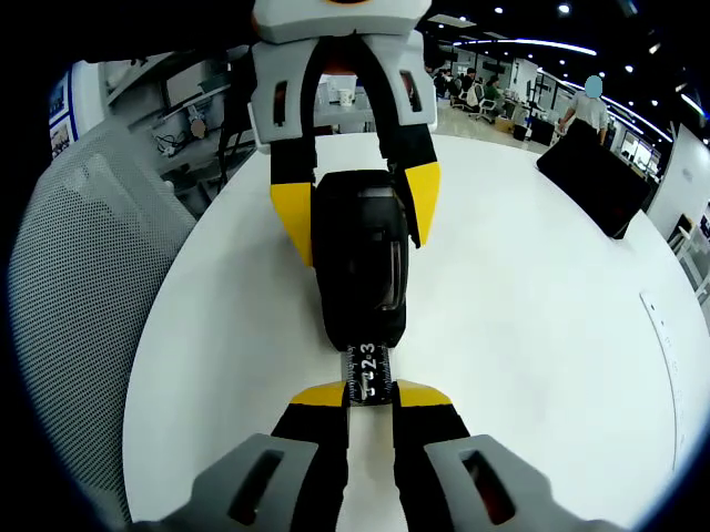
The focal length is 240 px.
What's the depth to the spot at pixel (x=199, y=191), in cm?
114.3 cm
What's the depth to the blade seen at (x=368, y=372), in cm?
11.7 cm
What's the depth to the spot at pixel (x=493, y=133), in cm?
310.0 cm
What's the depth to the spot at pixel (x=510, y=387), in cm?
11.6 cm
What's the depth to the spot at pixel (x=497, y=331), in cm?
14.3 cm
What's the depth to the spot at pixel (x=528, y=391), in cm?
11.1 cm
